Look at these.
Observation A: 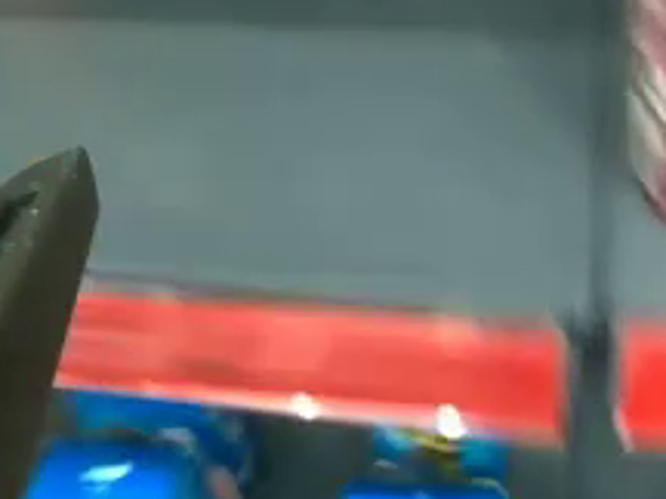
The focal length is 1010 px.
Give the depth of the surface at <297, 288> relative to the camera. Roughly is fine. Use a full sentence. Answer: The camera is separated from the surface at <297, 288> by 38 centimetres.
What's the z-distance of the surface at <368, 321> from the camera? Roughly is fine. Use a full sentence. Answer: From the viewpoint of this photo, the surface at <368, 321> is 38 centimetres away.
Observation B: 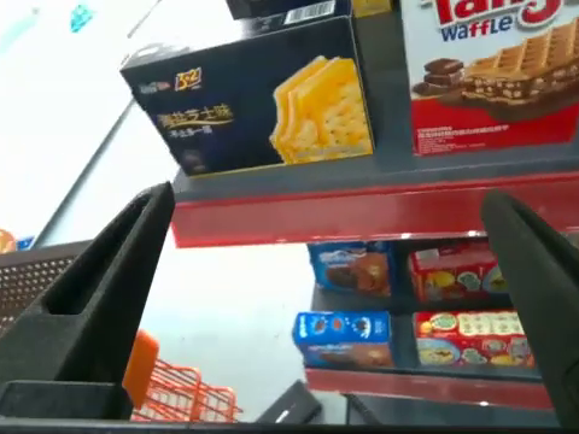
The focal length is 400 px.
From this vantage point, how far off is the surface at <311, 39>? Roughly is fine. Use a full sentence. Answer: The estimated depth of the surface at <311, 39> from the camera is 23 centimetres.
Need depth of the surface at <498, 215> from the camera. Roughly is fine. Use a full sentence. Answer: From the lens, the surface at <498, 215> is about 11 centimetres away.
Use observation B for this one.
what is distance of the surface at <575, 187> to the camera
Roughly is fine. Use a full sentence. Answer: The surface at <575, 187> has a depth from the camera of 24 centimetres.
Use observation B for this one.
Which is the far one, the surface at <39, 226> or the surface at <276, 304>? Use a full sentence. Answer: As for the surface at <39, 226> and the surface at <276, 304>, the farther away is the surface at <39, 226>.
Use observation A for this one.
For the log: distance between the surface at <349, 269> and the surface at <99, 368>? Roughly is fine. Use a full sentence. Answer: Going straight from the surface at <349, 269> to the surface at <99, 368> covers 11 centimetres.
